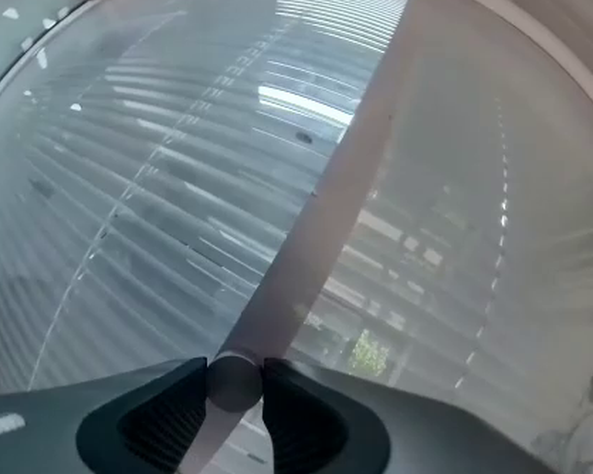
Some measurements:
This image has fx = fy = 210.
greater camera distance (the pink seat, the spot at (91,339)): Can't see any pink seat
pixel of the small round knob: (233,379)
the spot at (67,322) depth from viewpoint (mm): 117
